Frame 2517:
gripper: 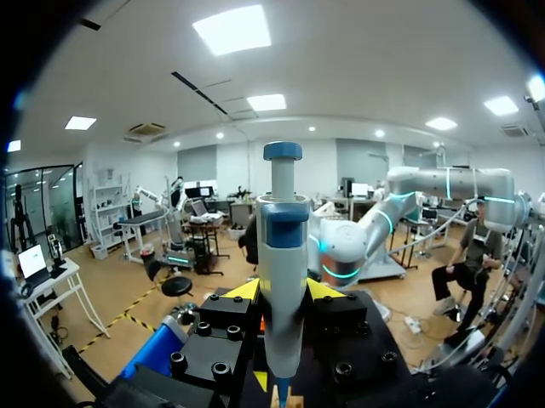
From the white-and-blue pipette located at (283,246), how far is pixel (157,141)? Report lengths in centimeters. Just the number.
497

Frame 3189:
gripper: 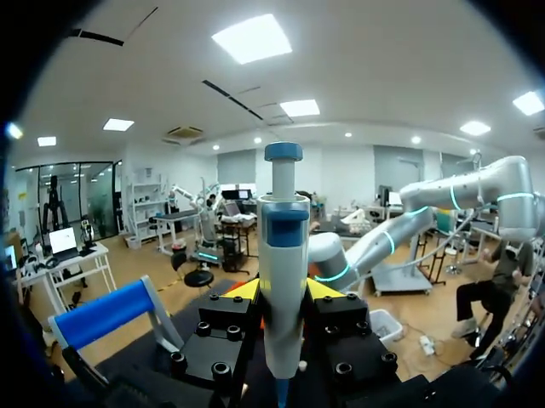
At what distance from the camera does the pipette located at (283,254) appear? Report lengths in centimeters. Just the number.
8

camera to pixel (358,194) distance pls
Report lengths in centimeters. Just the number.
489

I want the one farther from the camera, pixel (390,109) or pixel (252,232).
pixel (252,232)

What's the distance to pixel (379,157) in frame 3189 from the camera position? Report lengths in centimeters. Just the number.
455

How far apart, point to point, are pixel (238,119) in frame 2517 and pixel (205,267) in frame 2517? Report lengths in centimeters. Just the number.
299

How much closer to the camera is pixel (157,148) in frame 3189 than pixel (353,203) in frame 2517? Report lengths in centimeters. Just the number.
120

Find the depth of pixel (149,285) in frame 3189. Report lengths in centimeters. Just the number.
30

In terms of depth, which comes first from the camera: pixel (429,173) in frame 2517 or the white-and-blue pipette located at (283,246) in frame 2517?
white-and-blue pipette located at (283,246) in frame 2517

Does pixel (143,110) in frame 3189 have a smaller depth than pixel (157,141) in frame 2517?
Yes.

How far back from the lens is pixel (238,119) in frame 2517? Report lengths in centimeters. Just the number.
343

